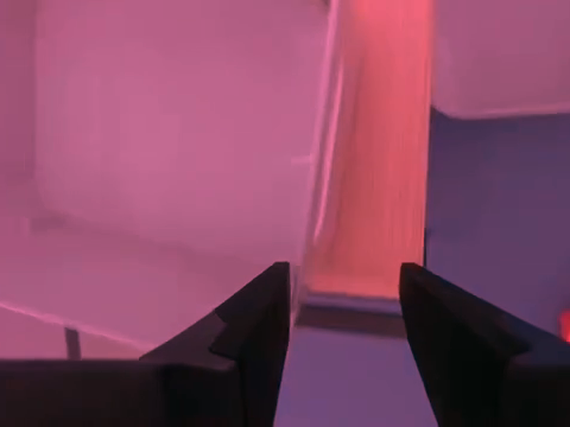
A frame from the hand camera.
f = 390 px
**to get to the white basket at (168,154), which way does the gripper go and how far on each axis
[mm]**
left: 88 mm, up: 17 mm, forward: 108 mm

